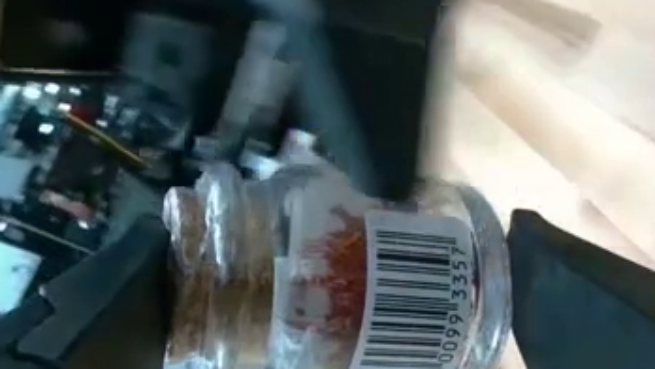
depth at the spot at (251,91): 17.0 cm.
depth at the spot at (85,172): 396.6 cm.
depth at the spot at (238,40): 16.6 cm.
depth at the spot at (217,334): 9.3 cm.
